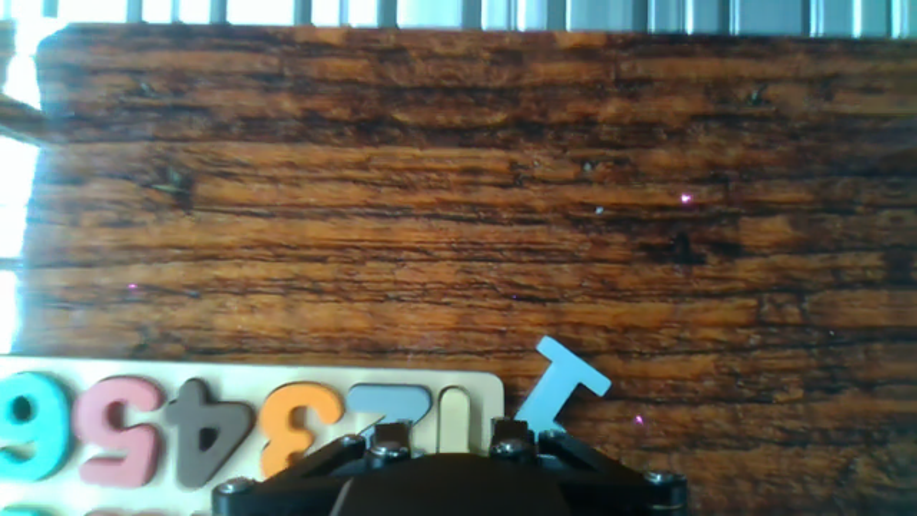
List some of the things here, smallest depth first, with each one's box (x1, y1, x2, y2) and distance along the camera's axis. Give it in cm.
pink number five piece: [73, 377, 163, 489], 27.2 cm
orange number three piece: [259, 383, 344, 477], 27.3 cm
gray number four piece: [165, 378, 254, 489], 27.6 cm
teal number six piece: [0, 373, 70, 482], 27.7 cm
wooden number puzzle board: [0, 357, 504, 516], 28.0 cm

